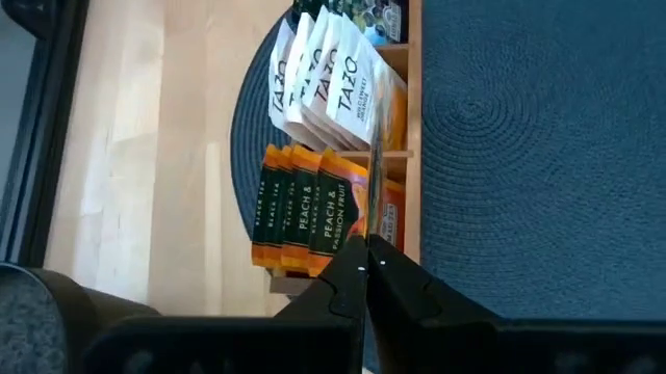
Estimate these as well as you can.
Which is closer to the camera if you compare point <21, 19> and point <470, 168>?
Answer:
point <470, 168>
